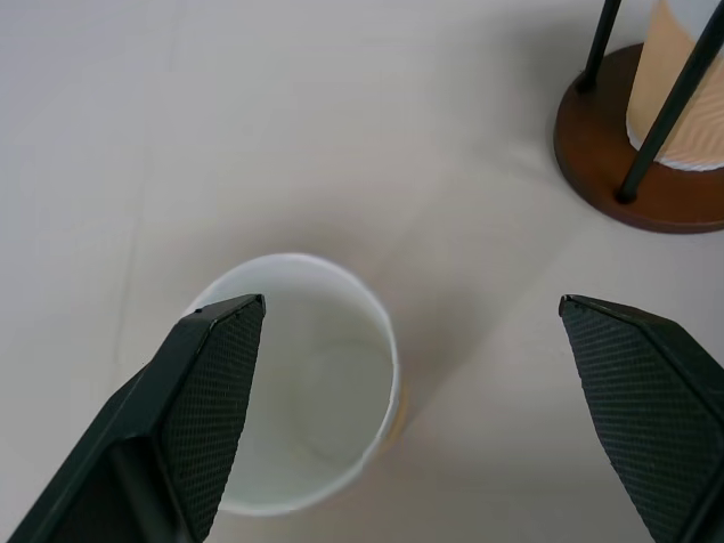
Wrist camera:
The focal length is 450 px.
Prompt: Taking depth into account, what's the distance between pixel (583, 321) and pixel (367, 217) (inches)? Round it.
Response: About 6 inches

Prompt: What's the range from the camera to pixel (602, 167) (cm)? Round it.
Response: About 22 centimetres

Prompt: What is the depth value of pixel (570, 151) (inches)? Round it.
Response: About 9 inches

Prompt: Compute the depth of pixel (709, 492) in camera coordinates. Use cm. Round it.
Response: About 6 centimetres

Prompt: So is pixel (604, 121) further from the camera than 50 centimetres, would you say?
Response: No

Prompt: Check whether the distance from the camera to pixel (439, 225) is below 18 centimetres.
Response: No

